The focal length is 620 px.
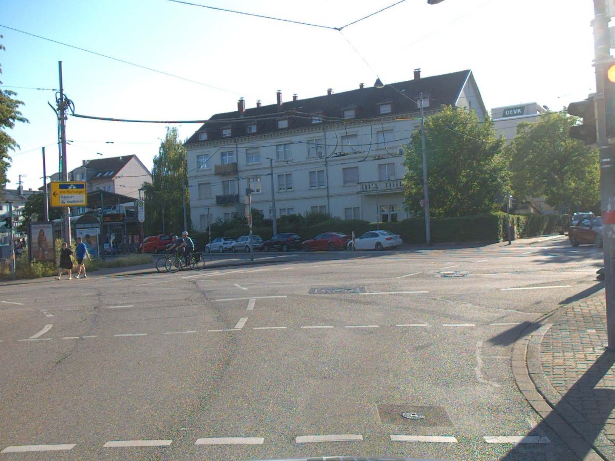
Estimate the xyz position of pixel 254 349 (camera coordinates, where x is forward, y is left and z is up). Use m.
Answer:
(7.78, 0.66, -1.41)

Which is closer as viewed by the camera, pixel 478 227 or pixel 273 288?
pixel 273 288

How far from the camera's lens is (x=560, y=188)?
77.3 meters

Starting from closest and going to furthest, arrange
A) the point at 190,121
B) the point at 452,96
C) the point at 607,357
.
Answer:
1. the point at 607,357
2. the point at 190,121
3. the point at 452,96

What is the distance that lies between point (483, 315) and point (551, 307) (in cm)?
142

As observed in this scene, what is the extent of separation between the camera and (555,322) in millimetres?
9064

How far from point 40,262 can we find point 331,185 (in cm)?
4418

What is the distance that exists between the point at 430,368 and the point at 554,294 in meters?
6.27

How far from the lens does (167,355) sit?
7.65 m

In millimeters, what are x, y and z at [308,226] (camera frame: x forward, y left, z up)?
(56120, -111, 351)

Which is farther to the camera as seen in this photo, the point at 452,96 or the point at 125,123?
the point at 452,96

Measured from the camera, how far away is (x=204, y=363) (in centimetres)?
716

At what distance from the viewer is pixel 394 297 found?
1230 centimetres

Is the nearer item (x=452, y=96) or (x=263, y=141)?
(x=452, y=96)

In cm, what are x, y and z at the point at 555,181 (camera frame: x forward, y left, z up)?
(7631, -3089, 577)

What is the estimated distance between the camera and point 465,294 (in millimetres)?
12405

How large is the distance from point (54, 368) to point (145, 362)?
3.34 ft

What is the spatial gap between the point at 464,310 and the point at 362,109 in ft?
205

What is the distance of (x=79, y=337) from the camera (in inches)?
368

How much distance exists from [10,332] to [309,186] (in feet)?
207

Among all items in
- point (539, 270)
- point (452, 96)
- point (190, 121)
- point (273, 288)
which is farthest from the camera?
point (452, 96)

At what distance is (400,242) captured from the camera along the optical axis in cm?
4478

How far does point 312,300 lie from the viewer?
12156 millimetres
